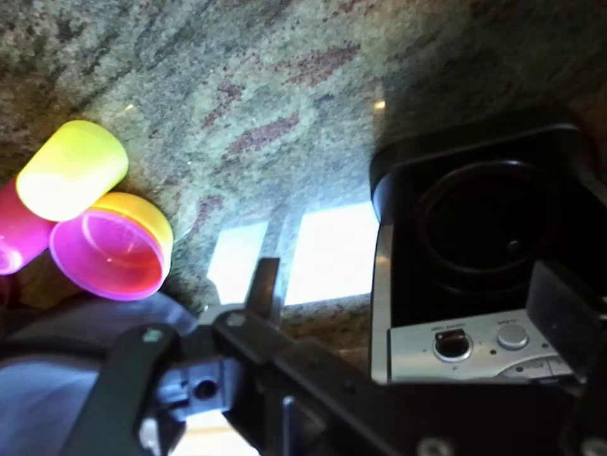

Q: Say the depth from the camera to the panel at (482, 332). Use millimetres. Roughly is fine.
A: 257 millimetres
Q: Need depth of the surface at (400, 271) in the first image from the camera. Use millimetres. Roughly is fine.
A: 354 millimetres
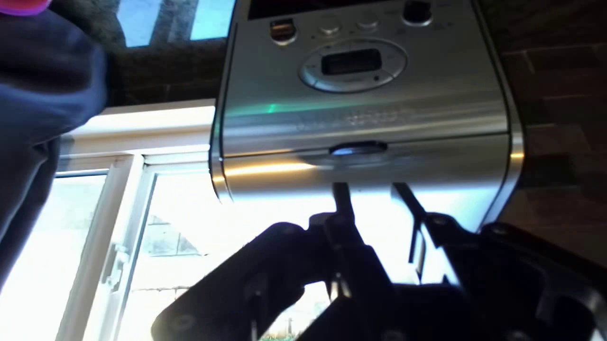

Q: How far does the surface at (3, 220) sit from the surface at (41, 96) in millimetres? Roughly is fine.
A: 192 millimetres
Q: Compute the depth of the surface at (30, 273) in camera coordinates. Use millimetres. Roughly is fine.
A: 549 millimetres
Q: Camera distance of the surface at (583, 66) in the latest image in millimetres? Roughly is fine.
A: 523 millimetres
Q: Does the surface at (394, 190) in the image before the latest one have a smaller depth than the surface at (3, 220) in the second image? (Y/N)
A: Y
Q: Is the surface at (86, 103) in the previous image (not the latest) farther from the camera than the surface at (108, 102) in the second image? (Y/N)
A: N
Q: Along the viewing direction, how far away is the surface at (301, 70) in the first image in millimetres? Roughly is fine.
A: 414 millimetres
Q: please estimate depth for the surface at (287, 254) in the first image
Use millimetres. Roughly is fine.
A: 548 millimetres
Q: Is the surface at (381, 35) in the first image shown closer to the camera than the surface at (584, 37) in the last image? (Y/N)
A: Y
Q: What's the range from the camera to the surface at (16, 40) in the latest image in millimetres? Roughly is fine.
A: 466 millimetres
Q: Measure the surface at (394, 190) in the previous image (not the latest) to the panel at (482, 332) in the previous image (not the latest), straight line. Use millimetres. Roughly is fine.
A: 181 millimetres
